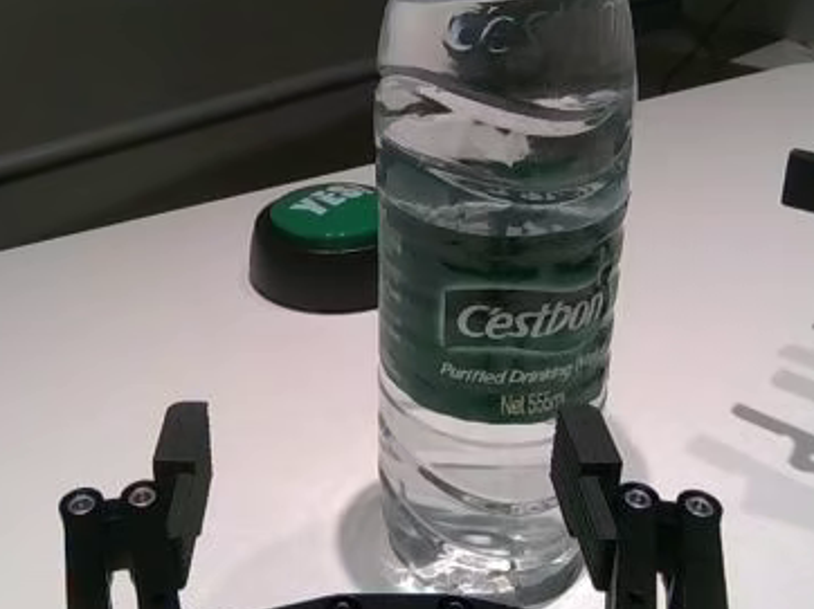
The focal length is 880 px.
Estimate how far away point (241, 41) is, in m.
1.082
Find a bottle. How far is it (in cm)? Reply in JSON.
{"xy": [507, 46], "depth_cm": 19.5}
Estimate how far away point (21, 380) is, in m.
0.377
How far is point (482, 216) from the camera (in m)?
0.207
